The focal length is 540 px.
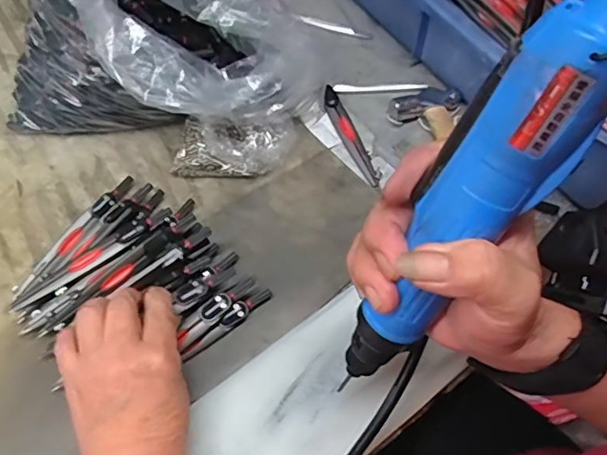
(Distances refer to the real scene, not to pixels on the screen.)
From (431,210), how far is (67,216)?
0.318m

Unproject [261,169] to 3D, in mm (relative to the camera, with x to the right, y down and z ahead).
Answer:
(-35, -47, 447)

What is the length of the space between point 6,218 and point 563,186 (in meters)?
0.442

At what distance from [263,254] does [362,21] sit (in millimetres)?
281

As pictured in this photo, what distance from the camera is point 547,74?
0.578 feet

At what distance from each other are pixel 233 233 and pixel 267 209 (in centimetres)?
3.4

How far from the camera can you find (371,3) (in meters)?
0.537

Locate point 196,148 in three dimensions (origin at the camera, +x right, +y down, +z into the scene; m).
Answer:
(-0.087, -0.064, 0.441)

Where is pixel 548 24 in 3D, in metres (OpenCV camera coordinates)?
(0.077, -0.064, 0.177)

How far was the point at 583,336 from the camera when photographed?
27.1 cm

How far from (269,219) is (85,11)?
0.196m

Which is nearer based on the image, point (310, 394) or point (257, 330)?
point (310, 394)

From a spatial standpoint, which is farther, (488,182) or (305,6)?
(305,6)

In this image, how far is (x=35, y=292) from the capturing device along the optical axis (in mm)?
380

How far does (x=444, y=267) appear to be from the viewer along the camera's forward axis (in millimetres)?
215

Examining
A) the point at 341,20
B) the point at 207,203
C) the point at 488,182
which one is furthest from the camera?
the point at 341,20

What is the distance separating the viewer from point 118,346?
0.302 m

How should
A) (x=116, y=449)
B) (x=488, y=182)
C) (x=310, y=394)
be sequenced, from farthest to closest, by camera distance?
(x=310, y=394) > (x=116, y=449) > (x=488, y=182)

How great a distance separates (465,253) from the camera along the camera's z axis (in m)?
0.214

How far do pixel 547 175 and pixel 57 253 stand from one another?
34.6cm

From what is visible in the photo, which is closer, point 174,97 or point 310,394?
point 310,394

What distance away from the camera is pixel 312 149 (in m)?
0.465

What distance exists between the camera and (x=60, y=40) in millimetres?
413
